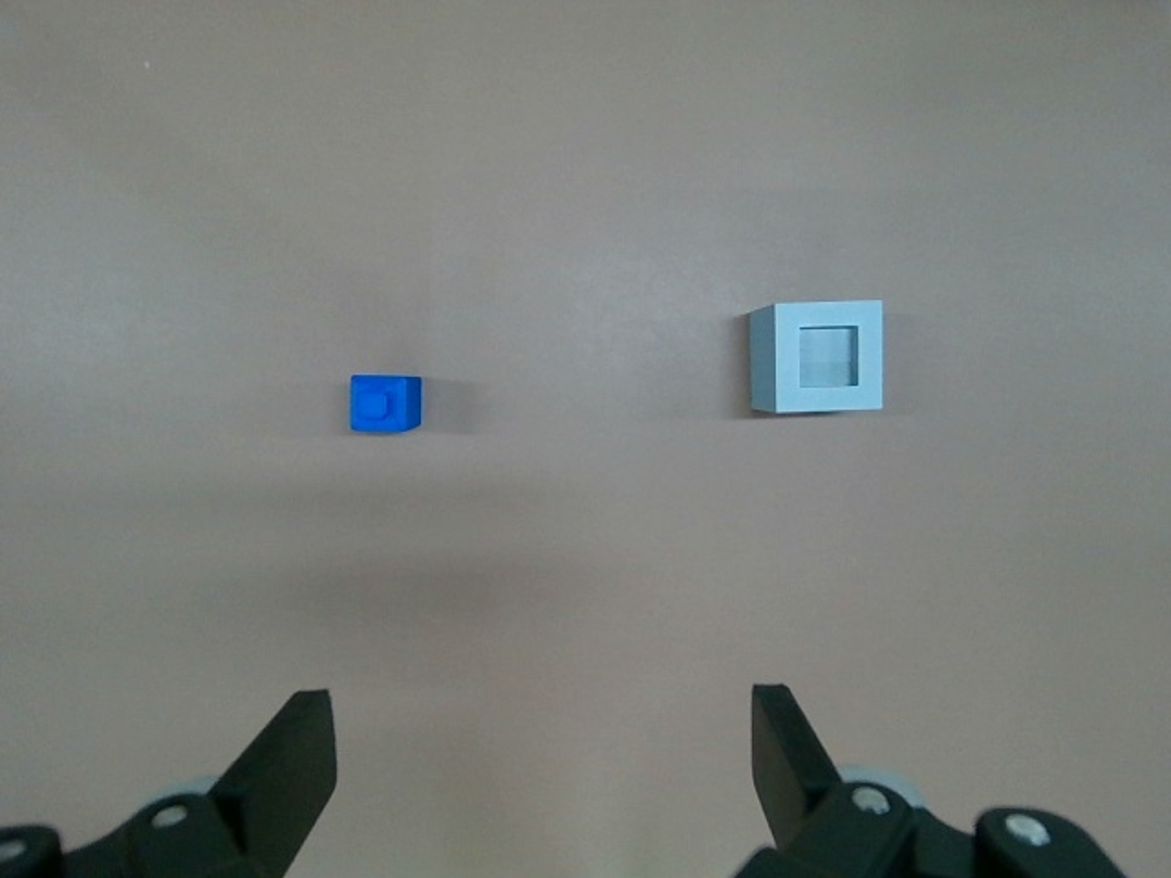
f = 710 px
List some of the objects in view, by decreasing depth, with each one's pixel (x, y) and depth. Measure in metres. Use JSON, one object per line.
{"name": "light blue square block", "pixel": [822, 355], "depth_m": 0.583}
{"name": "small blue block", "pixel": [377, 403], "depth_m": 0.577}

